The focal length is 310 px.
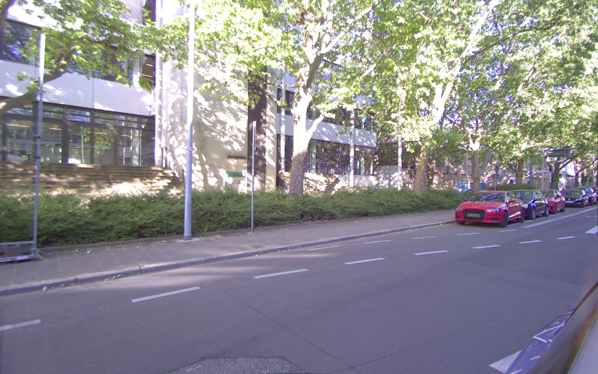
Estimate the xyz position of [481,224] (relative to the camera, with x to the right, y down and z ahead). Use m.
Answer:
(7.55, 1.61, 12.55)

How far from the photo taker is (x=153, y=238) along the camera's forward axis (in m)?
7.60

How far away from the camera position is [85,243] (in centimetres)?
679

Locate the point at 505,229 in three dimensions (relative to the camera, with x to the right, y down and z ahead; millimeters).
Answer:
(7480, 1583, 11004)

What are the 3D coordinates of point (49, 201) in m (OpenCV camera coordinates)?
(-6.17, 0.44, 7.79)

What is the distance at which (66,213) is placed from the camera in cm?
687

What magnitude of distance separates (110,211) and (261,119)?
12.4 meters

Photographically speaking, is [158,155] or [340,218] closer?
[340,218]

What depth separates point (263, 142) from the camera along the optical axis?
19.3 metres

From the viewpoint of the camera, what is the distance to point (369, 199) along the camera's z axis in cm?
1436

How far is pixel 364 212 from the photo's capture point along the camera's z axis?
43.8 feet

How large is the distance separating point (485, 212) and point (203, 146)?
44.5ft

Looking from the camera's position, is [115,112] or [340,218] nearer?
[340,218]

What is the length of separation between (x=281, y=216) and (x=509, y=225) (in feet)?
29.8

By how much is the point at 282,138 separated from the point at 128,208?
14417 mm

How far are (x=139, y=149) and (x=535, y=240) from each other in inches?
788

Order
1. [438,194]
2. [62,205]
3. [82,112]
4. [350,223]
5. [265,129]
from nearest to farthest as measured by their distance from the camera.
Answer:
1. [62,205]
2. [350,223]
3. [438,194]
4. [265,129]
5. [82,112]

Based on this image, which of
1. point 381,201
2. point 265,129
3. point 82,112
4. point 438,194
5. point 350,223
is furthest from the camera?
point 82,112

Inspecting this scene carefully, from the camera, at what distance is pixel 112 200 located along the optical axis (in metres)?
8.11

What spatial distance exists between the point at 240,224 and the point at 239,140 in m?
9.74

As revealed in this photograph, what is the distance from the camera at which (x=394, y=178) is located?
142 feet

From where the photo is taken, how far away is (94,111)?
705 inches

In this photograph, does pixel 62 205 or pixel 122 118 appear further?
pixel 122 118
